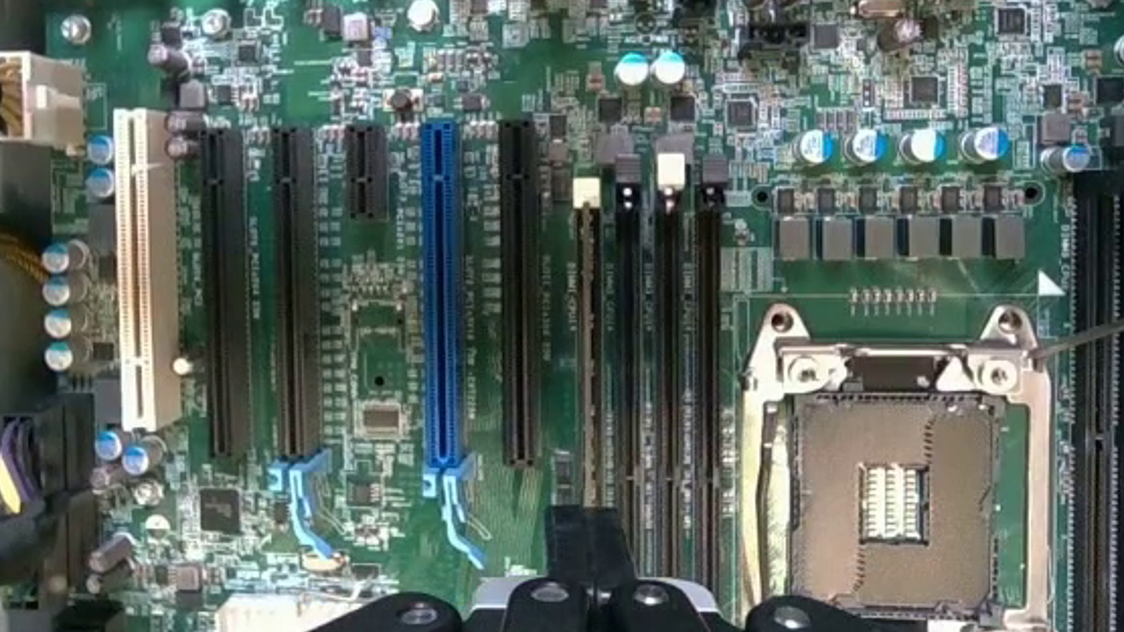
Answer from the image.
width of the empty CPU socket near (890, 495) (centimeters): 4.7
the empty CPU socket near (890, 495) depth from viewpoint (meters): 0.206
